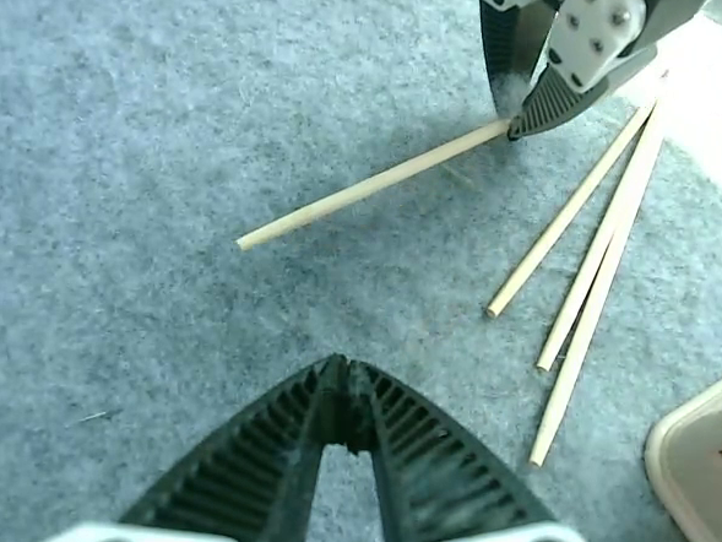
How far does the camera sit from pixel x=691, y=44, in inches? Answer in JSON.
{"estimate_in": 11.4}
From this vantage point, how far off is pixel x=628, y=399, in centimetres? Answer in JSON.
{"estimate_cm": 18.8}
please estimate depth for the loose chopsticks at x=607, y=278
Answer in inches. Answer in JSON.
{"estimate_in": 8.2}
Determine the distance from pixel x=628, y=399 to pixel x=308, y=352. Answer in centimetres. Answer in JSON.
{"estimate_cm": 11.1}
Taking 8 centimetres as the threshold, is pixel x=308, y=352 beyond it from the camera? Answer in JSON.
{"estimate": true}
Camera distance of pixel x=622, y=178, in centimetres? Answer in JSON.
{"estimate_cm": 23.5}
